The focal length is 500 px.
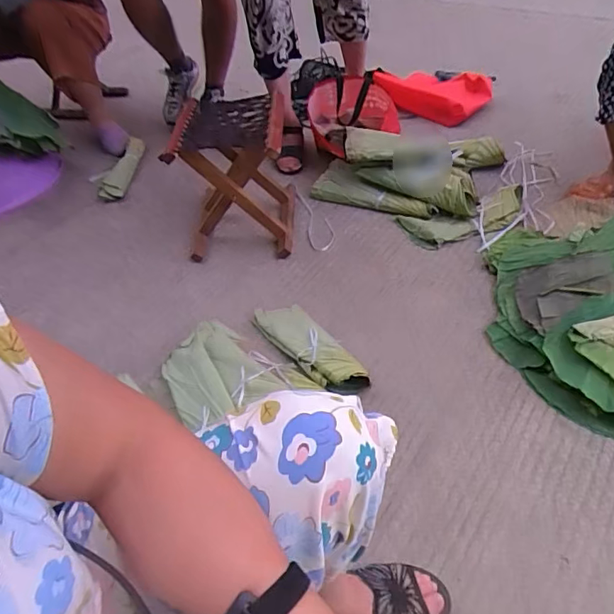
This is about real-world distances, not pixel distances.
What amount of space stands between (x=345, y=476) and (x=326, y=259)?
997 mm

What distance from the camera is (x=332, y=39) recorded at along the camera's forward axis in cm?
159.2

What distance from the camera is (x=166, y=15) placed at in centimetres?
156.8

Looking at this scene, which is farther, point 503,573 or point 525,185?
point 525,185

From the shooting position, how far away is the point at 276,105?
1269 mm

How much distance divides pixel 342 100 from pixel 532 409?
1116 mm

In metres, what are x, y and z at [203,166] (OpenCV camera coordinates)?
(-0.255, -0.346, 1.240)

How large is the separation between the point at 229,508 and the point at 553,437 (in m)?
0.78

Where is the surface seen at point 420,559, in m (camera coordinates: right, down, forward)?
(0.180, 0.399, 0.795)

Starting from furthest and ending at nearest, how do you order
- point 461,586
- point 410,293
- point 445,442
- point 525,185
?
point 525,185, point 410,293, point 445,442, point 461,586

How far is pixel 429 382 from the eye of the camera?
103.2 cm

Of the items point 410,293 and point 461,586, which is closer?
point 461,586

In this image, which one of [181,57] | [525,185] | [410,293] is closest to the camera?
[410,293]

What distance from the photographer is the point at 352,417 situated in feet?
1.36

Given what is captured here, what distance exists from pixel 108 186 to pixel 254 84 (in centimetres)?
116.0

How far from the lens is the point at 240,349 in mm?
1038

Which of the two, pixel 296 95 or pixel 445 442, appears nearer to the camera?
pixel 445 442

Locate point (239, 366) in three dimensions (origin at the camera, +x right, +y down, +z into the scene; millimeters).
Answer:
(-132, 117, 989)

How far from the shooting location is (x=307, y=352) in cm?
106.3

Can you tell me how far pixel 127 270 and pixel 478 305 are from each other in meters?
0.91

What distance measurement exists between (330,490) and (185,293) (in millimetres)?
986

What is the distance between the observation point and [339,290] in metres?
1.25

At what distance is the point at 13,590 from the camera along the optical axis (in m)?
0.24
